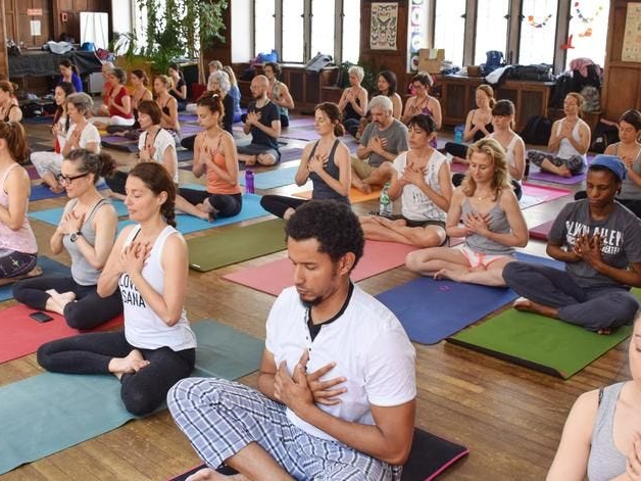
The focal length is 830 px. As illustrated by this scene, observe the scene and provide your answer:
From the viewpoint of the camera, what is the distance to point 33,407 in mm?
3338

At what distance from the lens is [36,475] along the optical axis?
2.88m

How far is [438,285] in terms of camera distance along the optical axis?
4.96m

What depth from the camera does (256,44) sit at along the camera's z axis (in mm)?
15026

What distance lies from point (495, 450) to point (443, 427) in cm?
25

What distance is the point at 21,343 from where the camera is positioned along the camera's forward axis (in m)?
4.01

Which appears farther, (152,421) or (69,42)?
(69,42)

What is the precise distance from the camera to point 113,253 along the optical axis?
3.52m

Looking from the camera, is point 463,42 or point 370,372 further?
point 463,42

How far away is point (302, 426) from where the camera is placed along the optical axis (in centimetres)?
254

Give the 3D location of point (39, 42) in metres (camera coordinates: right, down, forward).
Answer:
(-5.24, -3.69, 15.22)

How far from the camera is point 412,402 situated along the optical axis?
230 centimetres

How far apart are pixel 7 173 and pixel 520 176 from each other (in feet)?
12.6

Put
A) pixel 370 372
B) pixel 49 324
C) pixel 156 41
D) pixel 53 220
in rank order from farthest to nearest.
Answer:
1. pixel 156 41
2. pixel 53 220
3. pixel 49 324
4. pixel 370 372

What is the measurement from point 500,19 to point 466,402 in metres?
9.14

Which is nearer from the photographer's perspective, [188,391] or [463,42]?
[188,391]

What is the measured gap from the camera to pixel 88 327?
4.17 meters

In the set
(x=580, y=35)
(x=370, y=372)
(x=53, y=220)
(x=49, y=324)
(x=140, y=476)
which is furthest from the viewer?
(x=580, y=35)

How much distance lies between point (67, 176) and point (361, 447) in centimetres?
237

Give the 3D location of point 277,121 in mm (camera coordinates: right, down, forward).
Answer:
(-466, -1281, 8879)

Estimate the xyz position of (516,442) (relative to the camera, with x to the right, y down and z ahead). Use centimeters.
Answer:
(75, 77, 319)

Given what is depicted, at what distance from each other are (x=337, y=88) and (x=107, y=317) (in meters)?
9.24

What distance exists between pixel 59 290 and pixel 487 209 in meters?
2.43
